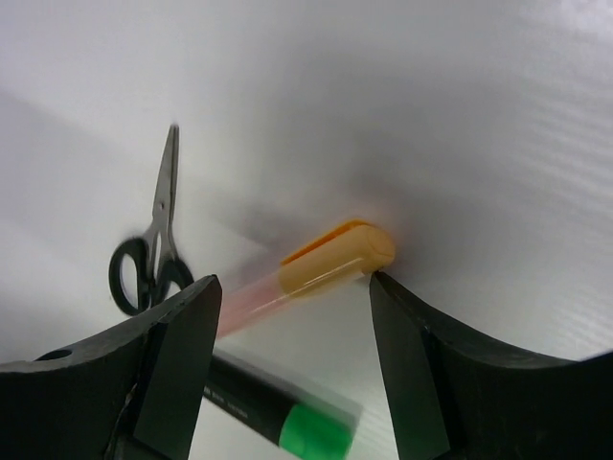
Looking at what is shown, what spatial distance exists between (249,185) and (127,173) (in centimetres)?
7.3

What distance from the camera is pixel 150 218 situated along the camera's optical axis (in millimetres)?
193

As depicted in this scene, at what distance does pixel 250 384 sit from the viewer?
194 millimetres

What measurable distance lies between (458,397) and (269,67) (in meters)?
0.122

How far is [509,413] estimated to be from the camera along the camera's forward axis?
51mm

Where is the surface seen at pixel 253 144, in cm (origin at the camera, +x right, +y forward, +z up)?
(-2.2, 15.2, 3.6)

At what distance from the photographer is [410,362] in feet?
0.305

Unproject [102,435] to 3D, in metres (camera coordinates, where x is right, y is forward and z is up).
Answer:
(-0.036, 0.066, -0.036)

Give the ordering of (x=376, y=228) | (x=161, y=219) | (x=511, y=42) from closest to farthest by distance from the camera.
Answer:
(x=511, y=42), (x=376, y=228), (x=161, y=219)

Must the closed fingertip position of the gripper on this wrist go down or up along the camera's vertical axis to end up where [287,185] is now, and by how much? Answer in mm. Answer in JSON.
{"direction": "up", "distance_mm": 38}

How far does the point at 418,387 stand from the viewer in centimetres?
8.7

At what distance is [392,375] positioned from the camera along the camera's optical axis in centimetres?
11.5

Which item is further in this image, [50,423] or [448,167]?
[448,167]

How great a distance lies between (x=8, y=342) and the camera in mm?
325

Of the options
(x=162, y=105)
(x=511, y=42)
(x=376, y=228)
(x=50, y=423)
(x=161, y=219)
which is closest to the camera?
(x=50, y=423)

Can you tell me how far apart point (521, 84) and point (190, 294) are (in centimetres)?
11.6

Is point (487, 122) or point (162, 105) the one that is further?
point (162, 105)

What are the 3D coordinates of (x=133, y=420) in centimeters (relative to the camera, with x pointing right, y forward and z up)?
(-3.6, 7.6, -3.8)

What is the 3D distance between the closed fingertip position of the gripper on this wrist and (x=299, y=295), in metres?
0.010

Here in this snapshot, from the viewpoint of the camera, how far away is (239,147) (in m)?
0.155

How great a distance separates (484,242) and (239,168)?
0.322 feet

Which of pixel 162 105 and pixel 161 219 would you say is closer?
pixel 162 105

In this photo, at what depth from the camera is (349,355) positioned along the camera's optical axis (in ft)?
0.548

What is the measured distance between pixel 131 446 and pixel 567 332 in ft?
0.432

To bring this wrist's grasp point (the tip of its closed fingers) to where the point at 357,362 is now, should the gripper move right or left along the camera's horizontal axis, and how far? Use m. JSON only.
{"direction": "right", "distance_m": 0.027}

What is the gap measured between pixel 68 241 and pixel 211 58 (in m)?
0.158

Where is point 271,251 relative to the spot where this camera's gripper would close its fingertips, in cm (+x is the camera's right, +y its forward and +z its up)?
(-1.1, 1.7, 1.1)
